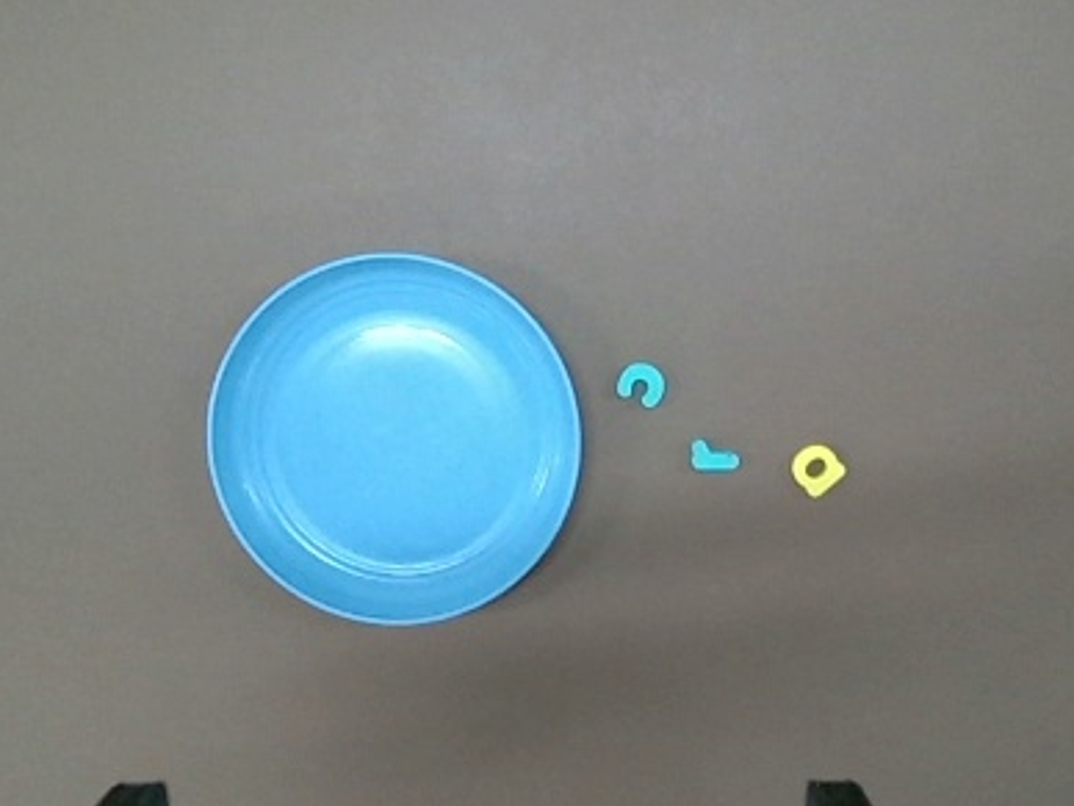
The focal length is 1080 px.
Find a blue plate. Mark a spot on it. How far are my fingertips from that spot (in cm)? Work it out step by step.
Where the fingertips would meet: pixel (492, 805), depth ≈ 16.4 cm
Blue plate: pixel (394, 422), depth ≈ 58.5 cm
Ahead = object depth - fingertip depth = 58.5 - 16.4 = 42.1 cm
Right of the fingertips ≈ -7.9 cm
Down from the fingertips ≈ -5.0 cm
Distance = sqrt(ahead^2 + right^2 + down^2) = sqrt(42.1^2 + (-7.9)^2 + (-5.0)^2) = 43.1 cm
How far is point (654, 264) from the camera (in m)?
0.576
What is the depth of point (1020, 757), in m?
0.598
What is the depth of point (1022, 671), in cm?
59.3
